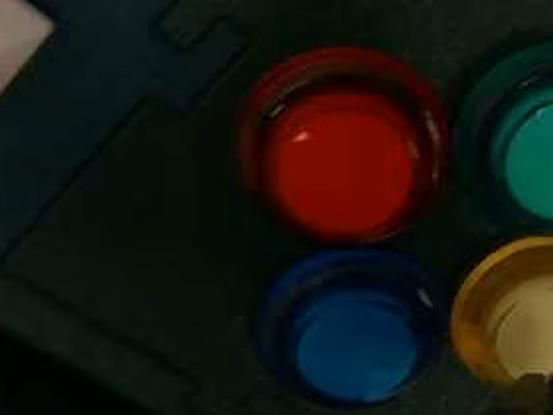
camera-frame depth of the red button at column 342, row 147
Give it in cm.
12.4 cm
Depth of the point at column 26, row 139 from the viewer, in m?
0.133 m
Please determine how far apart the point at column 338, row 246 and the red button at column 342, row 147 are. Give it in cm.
2.3 cm
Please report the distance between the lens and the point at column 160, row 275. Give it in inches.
5.7 in
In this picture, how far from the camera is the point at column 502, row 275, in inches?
5.5 in
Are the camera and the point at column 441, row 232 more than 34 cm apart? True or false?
False
